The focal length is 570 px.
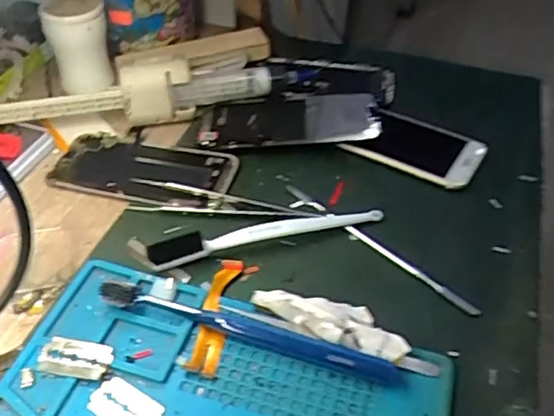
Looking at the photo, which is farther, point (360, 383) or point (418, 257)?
point (418, 257)

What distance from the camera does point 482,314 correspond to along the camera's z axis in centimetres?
37.0

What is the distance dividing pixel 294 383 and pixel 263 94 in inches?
10.85

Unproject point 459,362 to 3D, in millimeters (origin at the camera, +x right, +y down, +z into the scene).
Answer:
(110, 93, 347)

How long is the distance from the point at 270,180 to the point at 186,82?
11.6 cm

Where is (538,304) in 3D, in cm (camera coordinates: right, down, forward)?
(17.1, 6.3, 37.6)

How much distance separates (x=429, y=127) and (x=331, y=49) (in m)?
0.153

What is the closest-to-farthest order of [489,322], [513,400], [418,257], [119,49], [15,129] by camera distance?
[513,400]
[489,322]
[418,257]
[15,129]
[119,49]

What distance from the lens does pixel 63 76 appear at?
542 millimetres

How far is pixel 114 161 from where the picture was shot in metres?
0.474

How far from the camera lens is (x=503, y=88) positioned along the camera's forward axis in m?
0.563

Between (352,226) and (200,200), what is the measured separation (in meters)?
0.118

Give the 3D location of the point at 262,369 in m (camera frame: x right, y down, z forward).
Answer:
(-0.009, 0.096, 0.341)

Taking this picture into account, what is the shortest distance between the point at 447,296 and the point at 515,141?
0.612 feet

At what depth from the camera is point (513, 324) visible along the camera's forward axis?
365 mm

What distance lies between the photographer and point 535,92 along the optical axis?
0.553 metres

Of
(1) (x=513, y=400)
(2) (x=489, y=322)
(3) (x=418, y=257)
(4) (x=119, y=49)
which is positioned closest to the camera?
(1) (x=513, y=400)

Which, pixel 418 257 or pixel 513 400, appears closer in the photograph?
pixel 513 400

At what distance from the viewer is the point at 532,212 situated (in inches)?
17.14

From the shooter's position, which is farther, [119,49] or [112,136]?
[119,49]

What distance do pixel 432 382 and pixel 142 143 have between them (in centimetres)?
30.4

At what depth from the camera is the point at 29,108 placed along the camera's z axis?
48.5 cm

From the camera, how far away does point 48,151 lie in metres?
0.482
